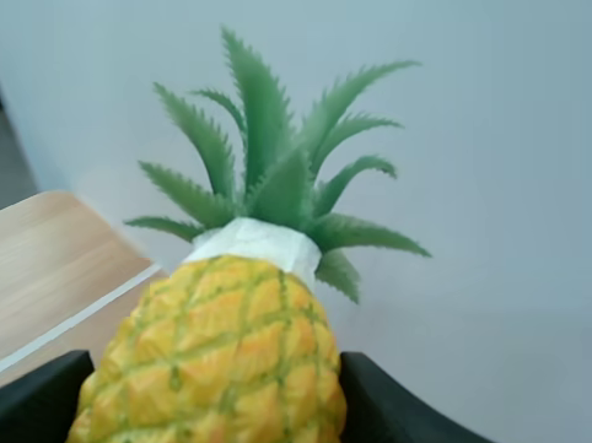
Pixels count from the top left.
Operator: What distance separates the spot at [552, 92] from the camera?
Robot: about 20.1 cm
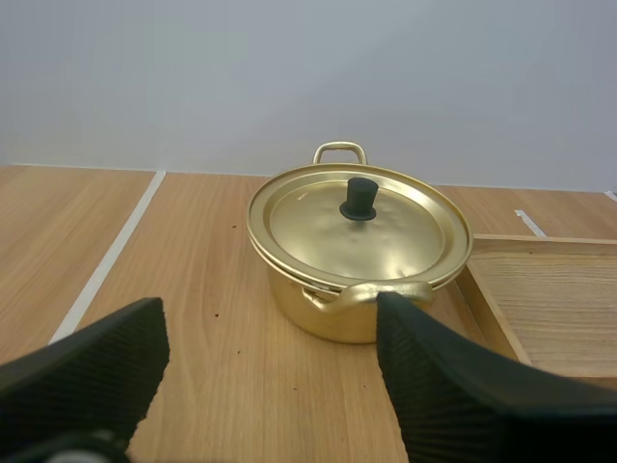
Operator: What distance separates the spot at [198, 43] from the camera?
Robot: about 40.2 cm
